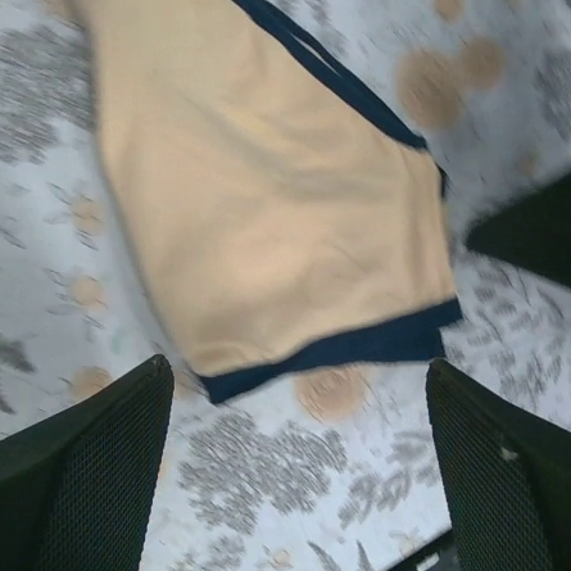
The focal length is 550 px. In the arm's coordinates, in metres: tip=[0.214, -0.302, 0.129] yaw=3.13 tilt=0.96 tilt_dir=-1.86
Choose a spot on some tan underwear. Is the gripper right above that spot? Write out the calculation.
Tan underwear: pixel (273, 177)
Spot straight below the gripper: (220, 349)
Offset right in the picture ≈ 0.029 m
Offset up in the picture ≈ 0.083 m
Picture right, in the arm's axes = (cos(yaw), sin(yaw)) = (cos(3.13), sin(3.13)) = (-1.000, 0.012)
Picture up, in the arm's axes = (-sin(yaw), cos(yaw)) = (-0.012, -1.000)
Move = offset right × picture right + offset up × picture up = 0.029 × (-1.000, 0.012) + 0.083 × (-0.012, -1.000) = (-0.030, -0.083) m
Target = tip + move = (0.214, -0.302) + (-0.030, -0.083) = (0.184, -0.385) m
Distance to move = √((-0.030)² + (-0.083)²) = 0.088 m
Lined up (within 0.02 m)? 0.088 ≥ 0.02, so no
